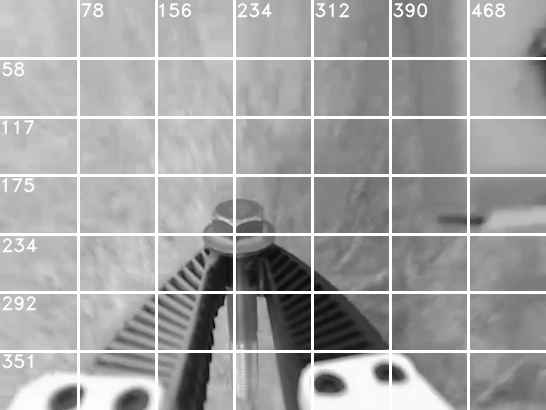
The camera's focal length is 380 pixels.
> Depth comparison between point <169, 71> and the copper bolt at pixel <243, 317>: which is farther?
point <169, 71>
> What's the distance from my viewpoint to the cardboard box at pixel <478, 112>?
16.9 cm
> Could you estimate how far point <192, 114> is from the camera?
16.7 cm
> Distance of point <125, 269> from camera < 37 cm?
yep
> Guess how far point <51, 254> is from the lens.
16.9 cm
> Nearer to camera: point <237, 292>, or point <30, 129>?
point <237, 292>
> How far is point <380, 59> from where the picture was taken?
16.9 cm
